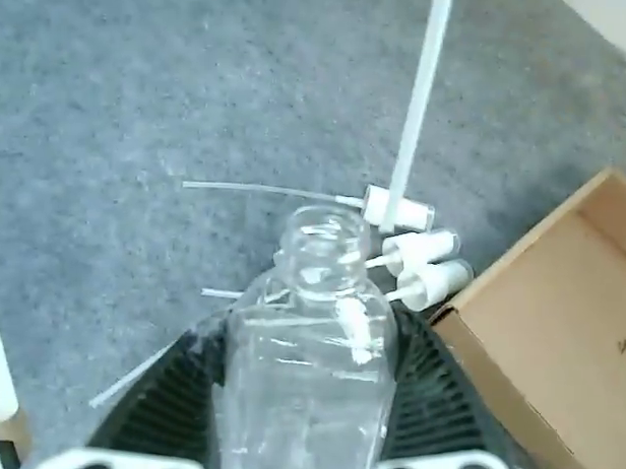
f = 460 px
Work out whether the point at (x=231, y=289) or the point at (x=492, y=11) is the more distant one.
point at (x=492, y=11)

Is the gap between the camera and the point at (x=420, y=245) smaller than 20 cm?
no

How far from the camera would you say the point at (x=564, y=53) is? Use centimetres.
38.2

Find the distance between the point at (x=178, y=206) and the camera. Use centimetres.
26.5

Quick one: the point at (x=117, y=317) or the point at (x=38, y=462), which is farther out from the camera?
point at (x=117, y=317)

